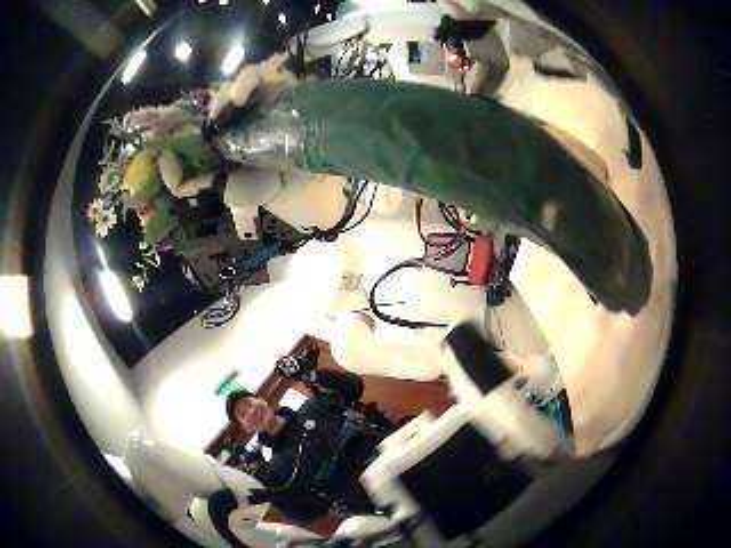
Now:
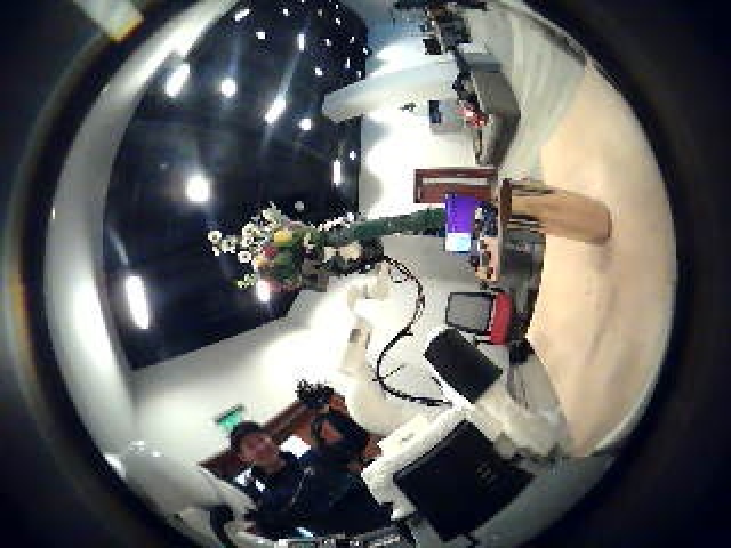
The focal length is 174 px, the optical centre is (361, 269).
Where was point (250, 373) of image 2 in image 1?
[238, 336]
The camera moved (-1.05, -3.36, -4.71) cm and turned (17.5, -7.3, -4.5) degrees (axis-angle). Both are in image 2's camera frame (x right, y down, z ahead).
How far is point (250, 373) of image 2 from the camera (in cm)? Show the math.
Same point in image 1: (238, 336)
Lens distortion: too large to triangulate
Estimated depth ~ 161.6 cm
